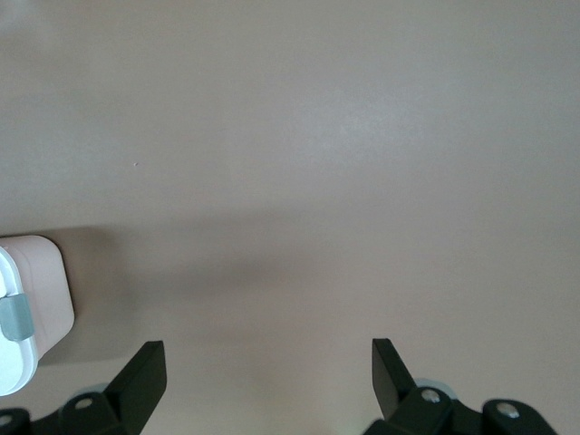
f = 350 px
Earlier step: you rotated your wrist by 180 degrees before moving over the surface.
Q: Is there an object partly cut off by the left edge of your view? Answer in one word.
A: Yes
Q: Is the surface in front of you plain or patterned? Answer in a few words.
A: Mostly plain
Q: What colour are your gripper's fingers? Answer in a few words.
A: Black
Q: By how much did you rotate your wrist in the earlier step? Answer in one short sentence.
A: I rotated my wrist by 180 degrees.
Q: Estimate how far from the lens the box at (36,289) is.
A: 0.533 m.
